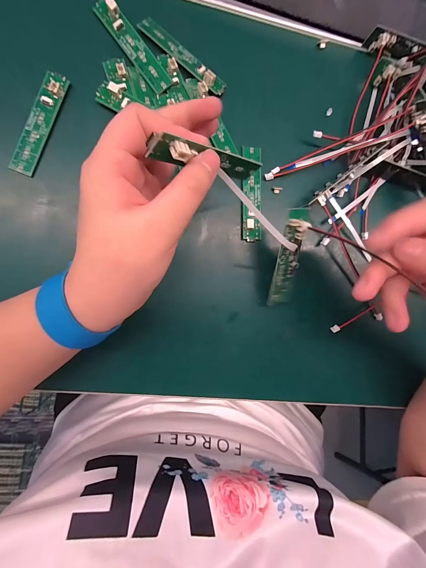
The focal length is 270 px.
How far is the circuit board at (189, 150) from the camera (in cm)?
15.2
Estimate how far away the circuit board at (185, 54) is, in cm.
22.5
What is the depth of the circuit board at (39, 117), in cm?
20.9
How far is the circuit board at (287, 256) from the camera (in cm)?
21.8
